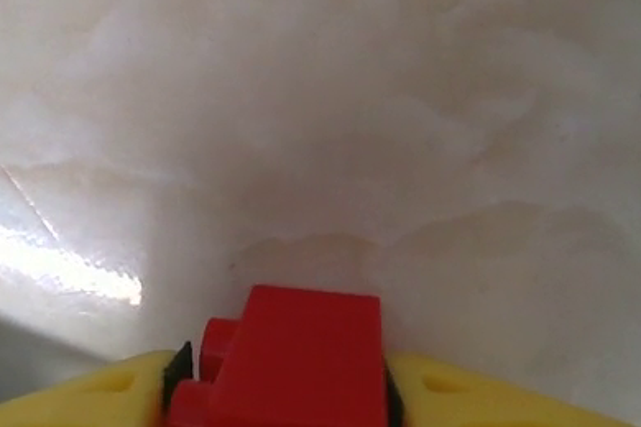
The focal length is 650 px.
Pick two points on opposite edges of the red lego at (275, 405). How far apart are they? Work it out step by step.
Physical span ≈ 2.6 cm
Edge pixels: (171, 405), (385, 405)
Apparent span = 385 − 171 = 214 px
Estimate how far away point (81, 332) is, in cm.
10.5
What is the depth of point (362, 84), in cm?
9.0
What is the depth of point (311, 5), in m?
0.09
